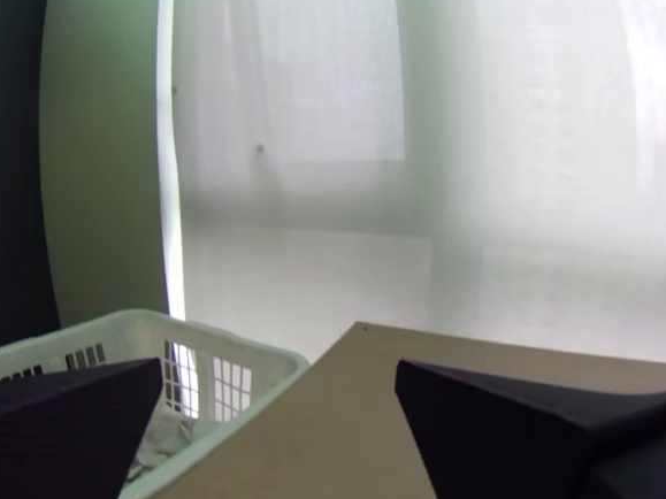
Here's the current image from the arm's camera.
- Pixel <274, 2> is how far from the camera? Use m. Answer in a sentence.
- The distance between the lens and pixel <274, 2> is 0.613 m.
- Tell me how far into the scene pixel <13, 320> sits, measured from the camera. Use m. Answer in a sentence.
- The camera sees pixel <13, 320> at a depth of 0.892 m.
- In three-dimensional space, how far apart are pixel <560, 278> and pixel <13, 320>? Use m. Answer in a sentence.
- The distance separating pixel <560, 278> and pixel <13, 320> is roughly 1.363 m.
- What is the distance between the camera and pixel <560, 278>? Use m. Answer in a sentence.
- Seen from the camera, pixel <560, 278> lies at a depth of 0.547 m.
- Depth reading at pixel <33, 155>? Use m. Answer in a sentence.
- Looking through the camera, pixel <33, 155> is about 0.920 m away.
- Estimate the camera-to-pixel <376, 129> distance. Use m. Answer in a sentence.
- In this image, the depth of pixel <376, 129> is roughly 0.605 m.
